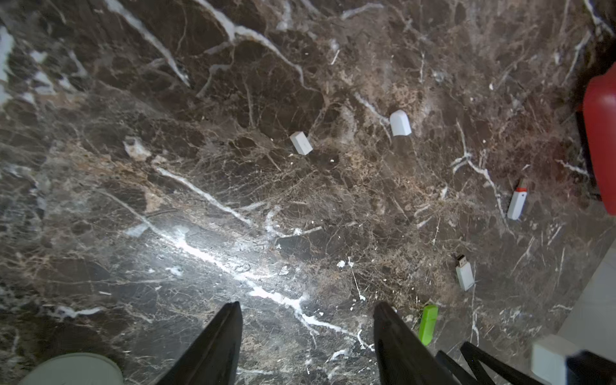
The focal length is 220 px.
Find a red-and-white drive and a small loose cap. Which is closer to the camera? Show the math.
Red-and-white drive: at (516, 201), depth ≈ 29.9 cm
Small loose cap: at (300, 143), depth ≈ 16.8 cm
Comparison: 16.8 < 29.9
Closer to the camera: small loose cap
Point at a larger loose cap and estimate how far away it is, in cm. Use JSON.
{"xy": [400, 123], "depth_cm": 19.9}
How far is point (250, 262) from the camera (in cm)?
19.6
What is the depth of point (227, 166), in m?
0.171
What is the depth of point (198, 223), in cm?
17.4
